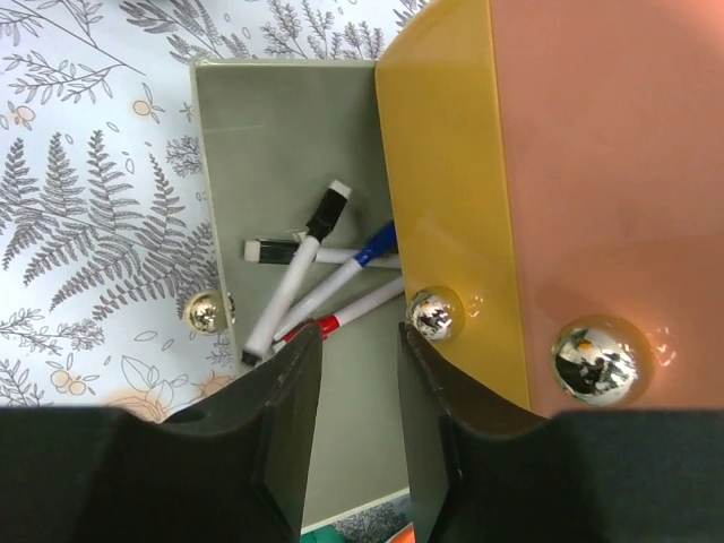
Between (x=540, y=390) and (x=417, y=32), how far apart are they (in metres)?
0.134

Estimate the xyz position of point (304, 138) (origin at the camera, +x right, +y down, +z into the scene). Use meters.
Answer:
(-0.030, -0.072, 0.233)

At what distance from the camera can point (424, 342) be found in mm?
120

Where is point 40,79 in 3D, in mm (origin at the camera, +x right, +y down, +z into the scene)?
(-170, -103, 231)

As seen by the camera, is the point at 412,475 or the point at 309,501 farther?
the point at 309,501

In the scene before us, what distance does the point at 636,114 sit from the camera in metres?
0.098

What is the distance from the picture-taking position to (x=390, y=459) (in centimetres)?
24.4

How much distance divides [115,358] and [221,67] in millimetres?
178

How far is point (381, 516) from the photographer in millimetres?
337

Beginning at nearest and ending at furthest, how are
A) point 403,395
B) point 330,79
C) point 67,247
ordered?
point 403,395
point 330,79
point 67,247

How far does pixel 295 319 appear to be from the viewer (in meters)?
0.269

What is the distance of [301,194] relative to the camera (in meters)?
0.260

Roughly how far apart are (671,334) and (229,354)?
24.2 centimetres

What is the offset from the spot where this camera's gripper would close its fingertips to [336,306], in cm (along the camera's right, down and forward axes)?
(-1.5, 0.0, 13.2)

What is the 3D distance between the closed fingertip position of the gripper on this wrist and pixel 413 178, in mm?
73

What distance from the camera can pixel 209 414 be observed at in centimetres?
7.3

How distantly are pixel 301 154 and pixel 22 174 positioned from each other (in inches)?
5.82

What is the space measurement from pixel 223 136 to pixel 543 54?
0.143m

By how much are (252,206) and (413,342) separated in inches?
6.13

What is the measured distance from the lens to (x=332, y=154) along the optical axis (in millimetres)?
248

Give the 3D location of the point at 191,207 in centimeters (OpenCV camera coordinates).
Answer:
(-10.2, -4.1, 26.5)

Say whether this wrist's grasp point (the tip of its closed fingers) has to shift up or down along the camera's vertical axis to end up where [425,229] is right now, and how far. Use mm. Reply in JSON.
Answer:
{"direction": "up", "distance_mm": 39}

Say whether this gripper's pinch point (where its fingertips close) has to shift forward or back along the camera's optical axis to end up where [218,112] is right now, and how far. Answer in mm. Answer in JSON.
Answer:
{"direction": "forward", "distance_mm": 43}

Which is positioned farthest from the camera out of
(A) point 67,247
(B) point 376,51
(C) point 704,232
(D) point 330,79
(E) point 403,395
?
(B) point 376,51

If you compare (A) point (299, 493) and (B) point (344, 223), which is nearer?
(A) point (299, 493)

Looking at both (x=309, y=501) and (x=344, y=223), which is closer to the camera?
(x=309, y=501)

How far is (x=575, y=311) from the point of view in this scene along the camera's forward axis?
12.3cm
